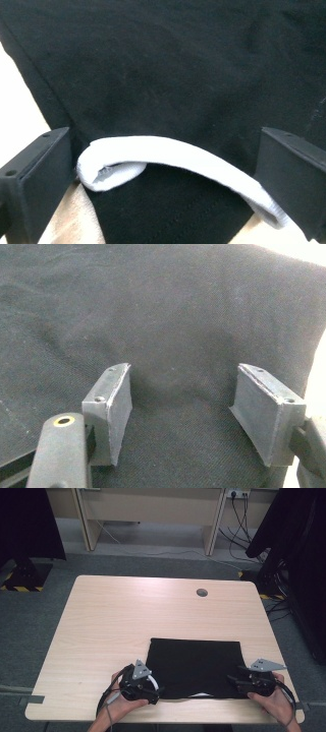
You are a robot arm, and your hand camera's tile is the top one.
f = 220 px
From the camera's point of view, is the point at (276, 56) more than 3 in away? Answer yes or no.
yes
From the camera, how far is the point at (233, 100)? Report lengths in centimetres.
14.2 cm
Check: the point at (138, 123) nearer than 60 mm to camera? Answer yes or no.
no
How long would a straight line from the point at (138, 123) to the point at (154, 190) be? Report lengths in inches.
1.6 in
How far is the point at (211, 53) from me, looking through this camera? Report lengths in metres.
0.168 m
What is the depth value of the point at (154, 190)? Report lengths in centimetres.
9.8 cm
